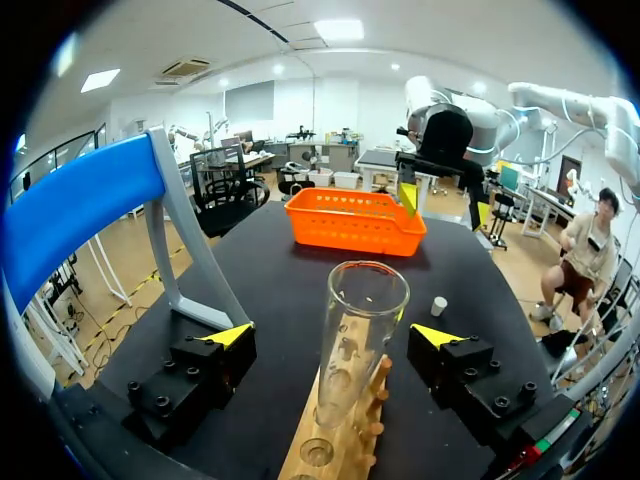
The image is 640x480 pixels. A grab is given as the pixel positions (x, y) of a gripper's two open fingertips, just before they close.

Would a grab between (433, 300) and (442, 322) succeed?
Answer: Yes

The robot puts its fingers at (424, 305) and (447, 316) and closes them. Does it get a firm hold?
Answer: Yes

